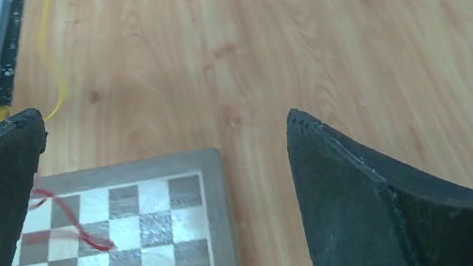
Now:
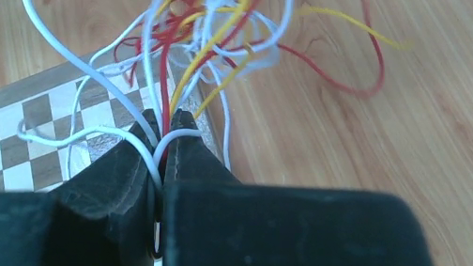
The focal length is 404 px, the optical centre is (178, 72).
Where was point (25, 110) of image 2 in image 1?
[54, 207]
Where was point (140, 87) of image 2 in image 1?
[172, 209]
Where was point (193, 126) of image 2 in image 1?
moved
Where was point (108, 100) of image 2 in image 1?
[138, 214]
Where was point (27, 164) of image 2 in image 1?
[44, 265]
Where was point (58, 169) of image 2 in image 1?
out of view
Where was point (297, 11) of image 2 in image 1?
hidden
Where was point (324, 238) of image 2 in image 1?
on the gripper
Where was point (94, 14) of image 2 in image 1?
[137, 122]
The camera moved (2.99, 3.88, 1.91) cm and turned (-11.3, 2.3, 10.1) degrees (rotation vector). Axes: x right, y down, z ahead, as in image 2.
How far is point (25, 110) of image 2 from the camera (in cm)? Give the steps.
In image 1: (54, 207)
Lens distortion: small
Without the rotation = (54, 207) rotated by (11.3, -2.3, -10.1) degrees = (61, 144)
Shift in x = 61 − 25 = 36 px
Pixels from centre = 61 − 178 = -117 px
Depth = (focal length × move right − pixels from centre × move ahead) / shift = (404 × 2.99 − (-117) × 1.91) / 36 = (1207.96 − (-223.47)) / 36 = 1431.43 / 36 = 39.8 cm
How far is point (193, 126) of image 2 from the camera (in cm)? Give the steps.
In image 1: it moved, so can't triangulate
Estimated depth ≈ 12.6 cm
